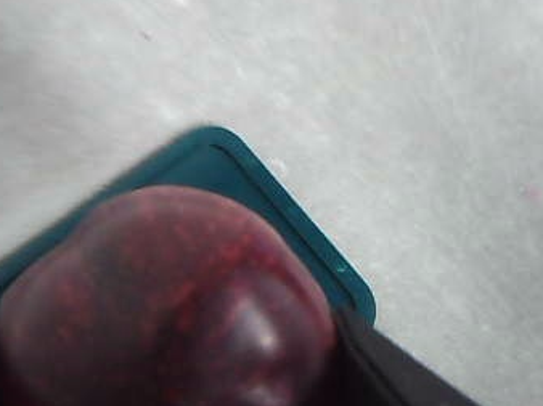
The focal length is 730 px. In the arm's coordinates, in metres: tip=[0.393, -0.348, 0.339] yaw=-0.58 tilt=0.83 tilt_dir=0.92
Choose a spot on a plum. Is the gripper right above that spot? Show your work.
Plum: pixel (166, 374)
Going straight down, the gripper lands at: (175, 333)
Offset right in the image ≈ -0.002 m
Offset up in the image ≈ -0.011 m
Image right, in the arm's axes = (cos(yaw), sin(yaw)) = (cos(-0.58), sin(-0.58)) = (0.836, -0.548)
Image up, in the arm's axes = (-sin(yaw), cos(yaw)) = (0.548, 0.836)
Move = offset right × image right + offset up × image up = -0.002 × (0.836, -0.548) + (-0.011) × (0.548, 0.836) = (-0.008, -0.008) m
Goal = tip + move = (0.393, -0.348) + (-0.008, -0.008) = (0.385, -0.356) m
Distance to move = √((-0.008)² + (-0.008)²) = 0.011 m
Lined up (within 0.02 m)? 0.011 < 0.02, so yes
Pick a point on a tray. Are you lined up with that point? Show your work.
Tray: pixel (286, 203)
Going straight down, the gripper lands at: (175, 333)
Offset right in the image ≈ 0.092 m
Offset up in the image ≈ 0.153 m
Image right, in the arm's axes = (cos(yaw), sin(yaw)) = (cos(-0.58), sin(-0.58)) = (0.836, -0.548)
Image up, in the arm's axes = (-sin(yaw), cos(yaw)) = (0.548, 0.836)
Move = offset right × image right + offset up × image up = 0.092 × (0.836, -0.548) + 0.153 × (0.548, 0.836) = (0.161, 0.077) m
Goal = tip + move = (0.393, -0.348) + (0.161, 0.077) = (0.554, -0.271) m
Distance to move = √(0.161² + 0.077²) = 0.178 m
Lined up (within 0.02 m)? 0.178 ≥ 0.02, so no
